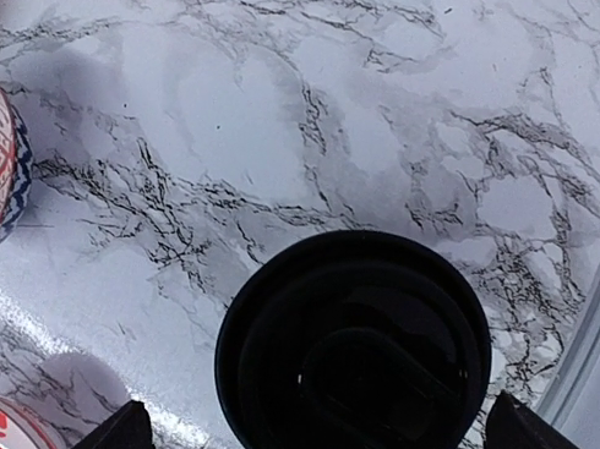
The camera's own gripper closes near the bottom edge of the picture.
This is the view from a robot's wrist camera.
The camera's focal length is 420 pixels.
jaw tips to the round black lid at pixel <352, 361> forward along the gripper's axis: 2.3 centimetres
